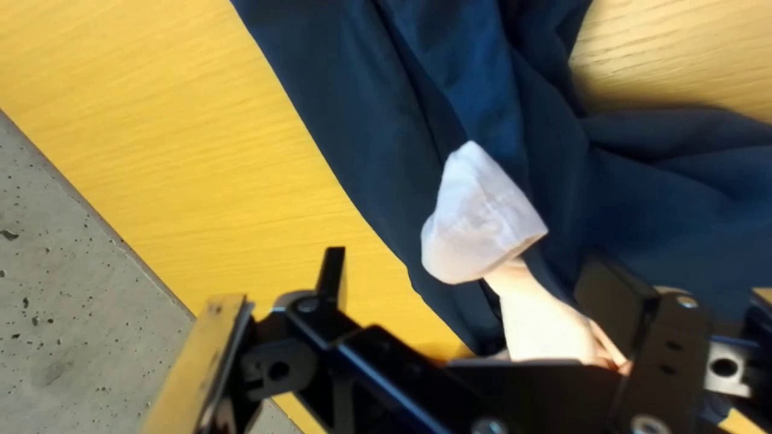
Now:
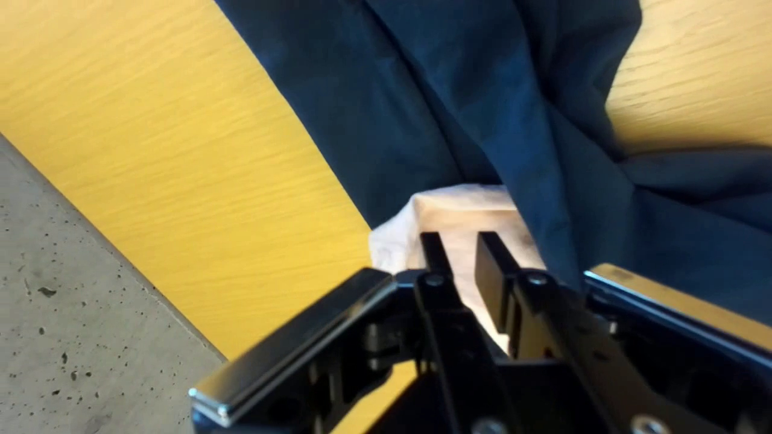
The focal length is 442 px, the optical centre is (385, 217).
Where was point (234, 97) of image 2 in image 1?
[203, 37]
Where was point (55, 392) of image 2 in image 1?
[15, 335]
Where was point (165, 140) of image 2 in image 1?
[133, 81]
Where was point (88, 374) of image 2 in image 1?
[50, 320]
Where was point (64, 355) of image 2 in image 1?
[25, 300]
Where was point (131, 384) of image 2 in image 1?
[95, 334]
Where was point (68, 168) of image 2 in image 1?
[33, 108]
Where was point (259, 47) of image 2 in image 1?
out of view
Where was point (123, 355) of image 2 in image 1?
[87, 305]
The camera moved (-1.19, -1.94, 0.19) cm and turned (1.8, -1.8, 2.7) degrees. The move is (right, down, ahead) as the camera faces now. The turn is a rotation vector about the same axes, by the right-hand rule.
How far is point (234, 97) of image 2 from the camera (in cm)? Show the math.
In image 1: (203, 37)
Lens distortion: small
Without the rotation = (203, 37) rotated by (-1.8, 1.8, -2.7) degrees = (213, 63)
Shift in y = 63 − 97 = -34 px
Pixels from centre = 63 − 217 = -154 px
Depth = (focal length × move down − pixels from centre × move ahead) ÷ shift = (442 × (-1.94) − (-154) × 0.19) ÷ (-34) = (-857.48 − (-29.26)) ÷ (-34) = -828.22 ÷ (-34) = 24.4 cm
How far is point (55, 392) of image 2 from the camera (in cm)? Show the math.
In image 1: (15, 335)
Lens distortion: small
Without the rotation = (15, 335) rotated by (-1.8, 1.8, -2.7) degrees = (41, 364)
Shift in y = 364 − 392 = -28 px
Pixels from centre = 364 − 217 = 147 px
Depth = (focal length × move down − pixels from centre × move ahead) ÷ shift = (442 × (-1.94) − 147 × 0.19) ÷ (-28) = (-857.48 − 27.93) ÷ (-28) = -885.41 ÷ (-28) = 31.6 cm
